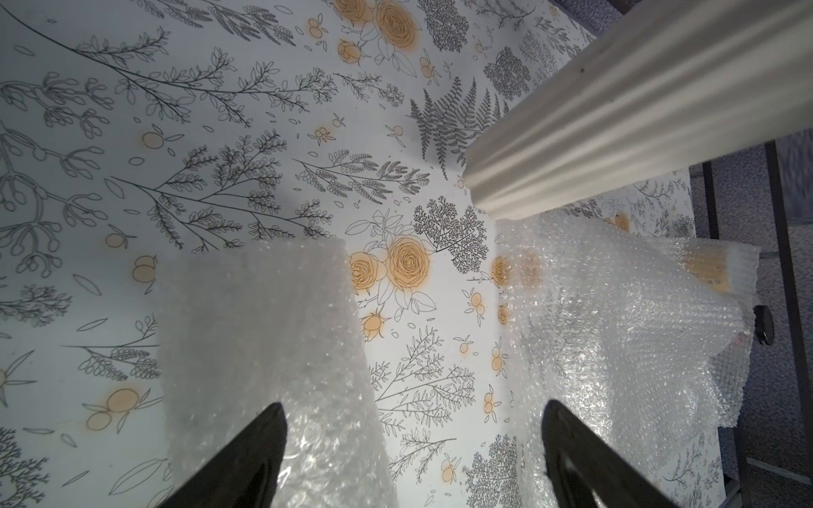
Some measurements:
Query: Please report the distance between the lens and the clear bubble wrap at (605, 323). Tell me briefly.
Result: About 13.3 in.
